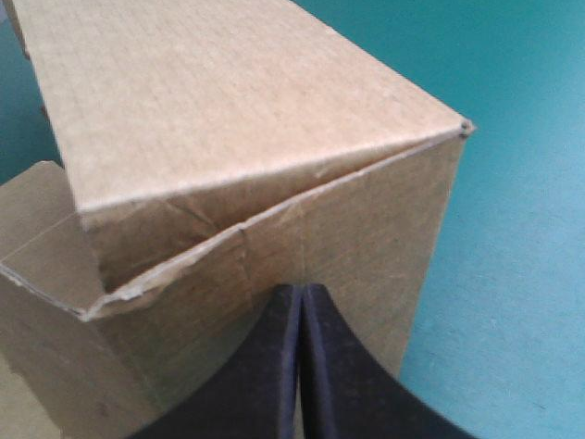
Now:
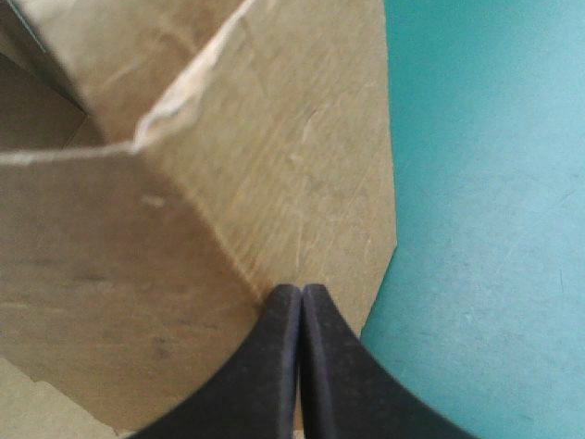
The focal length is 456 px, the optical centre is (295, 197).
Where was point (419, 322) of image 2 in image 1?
[448, 320]
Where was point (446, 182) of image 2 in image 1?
[477, 208]
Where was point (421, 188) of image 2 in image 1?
[455, 211]
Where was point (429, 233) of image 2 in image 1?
[460, 248]
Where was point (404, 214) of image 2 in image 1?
[438, 230]
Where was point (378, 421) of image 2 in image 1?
on the gripper
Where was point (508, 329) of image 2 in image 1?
[527, 331]
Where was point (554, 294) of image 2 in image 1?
[568, 306]
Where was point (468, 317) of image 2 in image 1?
[492, 318]
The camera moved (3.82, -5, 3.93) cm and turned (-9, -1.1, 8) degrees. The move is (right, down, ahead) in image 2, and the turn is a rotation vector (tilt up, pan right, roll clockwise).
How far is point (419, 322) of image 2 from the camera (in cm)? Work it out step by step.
Match in image 1: (448, 320)
Lens distortion: small
Without the rotation = (448, 320) rotated by (9, 1.1, -8) degrees = (464, 224)
Parallax in y = 224 - 322 = -98 px
Pixels from centre = 224 - 197 = 27 px
Depth = (focal length * move down - pixels from centre * move ahead) / parallax = (456 * (-5) - 27 * 3.93) / (-98) = (-2280 - 106.11) / (-98) = -2386.11 / (-98) = 24.3 cm
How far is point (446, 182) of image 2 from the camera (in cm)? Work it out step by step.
Match in image 1: (477, 208)
Lens distortion: small
Without the rotation = (477, 208) rotated by (9, 1.1, -8) degrees = (484, 109)
Parallax in y = 109 - 182 = -73 px
Pixels from centre = 109 - 197 = -88 px
Depth = (focal length * move down - pixels from centre * move ahead) / parallax = (456 * (-5) - (-88) * 3.93) / (-73) = (-2280 - (-345.84)) / (-73) = -1934.16 / (-73) = 26.5 cm
